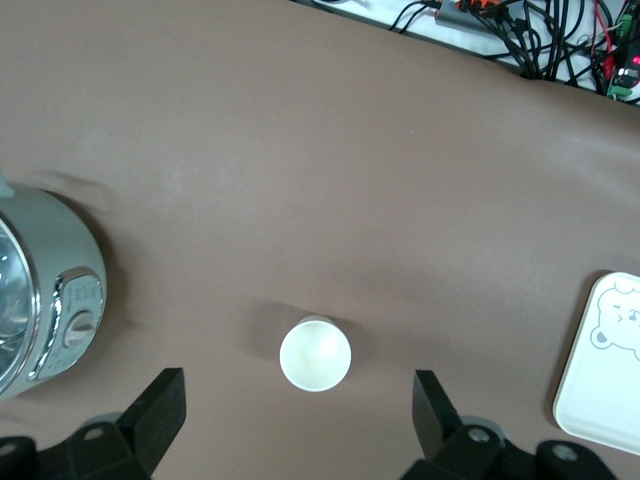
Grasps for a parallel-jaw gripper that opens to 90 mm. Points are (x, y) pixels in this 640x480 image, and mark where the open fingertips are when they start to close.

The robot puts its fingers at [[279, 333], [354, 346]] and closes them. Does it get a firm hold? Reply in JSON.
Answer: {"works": true}

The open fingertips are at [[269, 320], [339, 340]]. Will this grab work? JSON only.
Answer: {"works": false, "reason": "finger_hits_object"}

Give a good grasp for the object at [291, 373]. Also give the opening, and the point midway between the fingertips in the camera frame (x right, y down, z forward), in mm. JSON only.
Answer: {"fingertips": [[276, 347], [354, 346]], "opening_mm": 90, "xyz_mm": [-9, 119, 450]}

